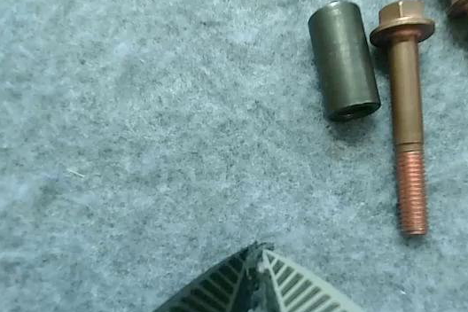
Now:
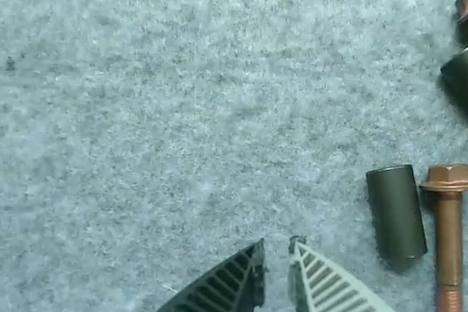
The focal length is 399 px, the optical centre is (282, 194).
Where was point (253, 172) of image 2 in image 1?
[180, 33]
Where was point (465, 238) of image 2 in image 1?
[425, 100]
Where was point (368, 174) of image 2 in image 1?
[310, 21]
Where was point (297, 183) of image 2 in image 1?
[231, 45]
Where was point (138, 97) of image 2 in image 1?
out of view
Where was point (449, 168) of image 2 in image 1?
[401, 3]
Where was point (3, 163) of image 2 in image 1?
out of view
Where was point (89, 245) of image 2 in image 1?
out of view
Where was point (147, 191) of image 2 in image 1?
[53, 58]
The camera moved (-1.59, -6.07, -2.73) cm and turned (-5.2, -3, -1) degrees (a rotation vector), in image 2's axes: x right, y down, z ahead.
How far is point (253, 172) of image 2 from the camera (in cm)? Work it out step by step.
Same point in image 1: (180, 33)
Lens distortion: small
With the camera's turn undone = (180, 33) rotated by (5.2, 3, 1) degrees = (201, -10)
Disparity in y = -10 - 172 = -182 px
Pixels from centre = -10 - 194 = -204 px
Depth = (focal length * move down - pixels from centre * move ahead) / disparity = (399 * (-6.07) - (-204) * (-2.73)) / (-182) = (-2421.93 - 556.92) / (-182) = -2978.85 / (-182) = 16.4 cm
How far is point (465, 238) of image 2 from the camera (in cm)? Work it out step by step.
Same point in image 1: (425, 100)
Lens distortion: small
With the camera's turn undone = (425, 100) rotated by (5.2, 3, 1) degrees = (455, 61)
Disparity in y = 61 - 238 = -177 px
Pixels from centre = 61 - 194 = -133 px
Depth = (focal length * move down - pixels from centre * move ahead) / disparity = (399 * (-6.07) - (-133) * (-2.73)) / (-177) = (-2421.93 - 363.09) / (-177) = -2785.02 / (-177) = 15.7 cm
